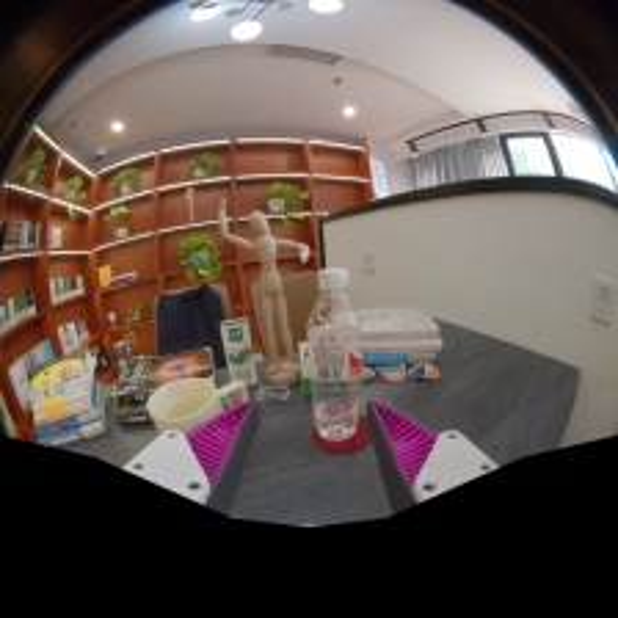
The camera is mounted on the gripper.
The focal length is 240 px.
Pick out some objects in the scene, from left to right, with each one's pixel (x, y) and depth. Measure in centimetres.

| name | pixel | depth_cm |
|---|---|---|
| green potted plant | [120, 213] | 163.5 |
| green potted plant | [133, 315] | 194.5 |
| white mug | [183, 404] | 26.3 |
| chair | [186, 318] | 93.4 |
| green potted plant | [200, 255] | 199.3 |
| green potted plant | [205, 164] | 184.2 |
| green and white box | [235, 337] | 42.7 |
| wooden mannequin figure | [266, 285] | 42.6 |
| green potted plant | [285, 200] | 216.1 |
| chair | [302, 291] | 112.6 |
| green and white box | [304, 354] | 41.0 |
| clear plastic bottle | [335, 332] | 25.0 |
| red round coaster | [360, 440] | 28.7 |
| stacked white book | [395, 335] | 47.1 |

